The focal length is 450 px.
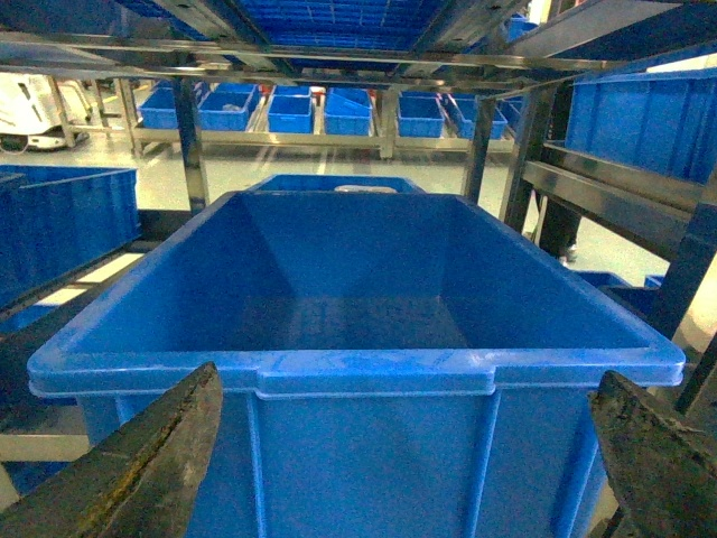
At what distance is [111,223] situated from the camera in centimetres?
96.6

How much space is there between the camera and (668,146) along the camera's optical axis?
0.747 m

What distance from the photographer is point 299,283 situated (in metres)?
0.713

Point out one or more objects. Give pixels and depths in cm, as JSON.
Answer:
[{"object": "blue bin", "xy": [359, 371], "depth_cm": 22.2}]

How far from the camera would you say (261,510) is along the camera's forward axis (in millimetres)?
260

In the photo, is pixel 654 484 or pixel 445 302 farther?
pixel 445 302

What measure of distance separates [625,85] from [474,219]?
54.1 cm

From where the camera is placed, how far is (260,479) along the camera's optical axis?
253 millimetres

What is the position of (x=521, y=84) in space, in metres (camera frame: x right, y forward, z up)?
(0.263, 0.758, 0.329)

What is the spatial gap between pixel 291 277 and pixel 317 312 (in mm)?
76

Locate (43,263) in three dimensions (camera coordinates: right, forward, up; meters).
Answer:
(-0.548, 0.749, 0.022)

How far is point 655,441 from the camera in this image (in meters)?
0.080

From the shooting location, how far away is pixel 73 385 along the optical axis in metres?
0.217

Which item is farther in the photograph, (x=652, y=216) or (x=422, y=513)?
(x=652, y=216)

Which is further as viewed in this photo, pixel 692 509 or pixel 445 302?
pixel 445 302

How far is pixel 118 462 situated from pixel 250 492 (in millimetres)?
218

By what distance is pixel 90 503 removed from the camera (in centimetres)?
6.1
